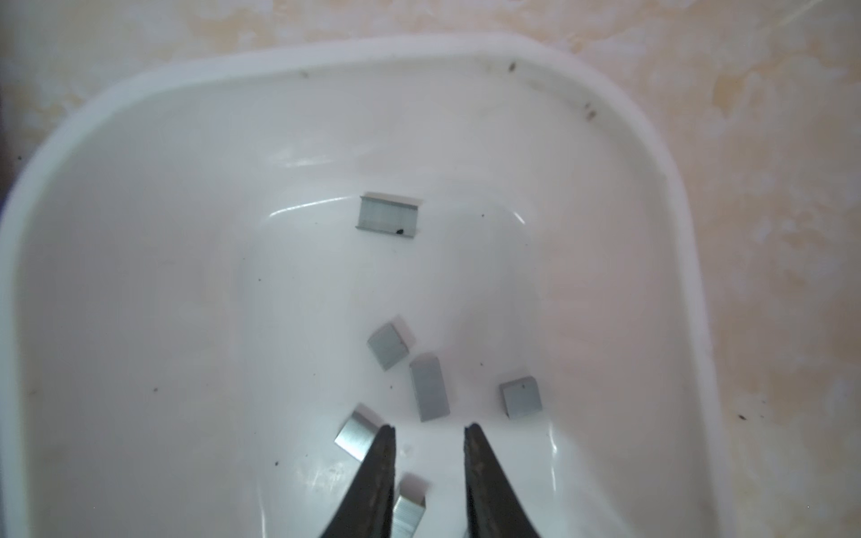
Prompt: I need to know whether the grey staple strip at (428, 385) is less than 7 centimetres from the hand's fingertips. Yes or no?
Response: Yes.

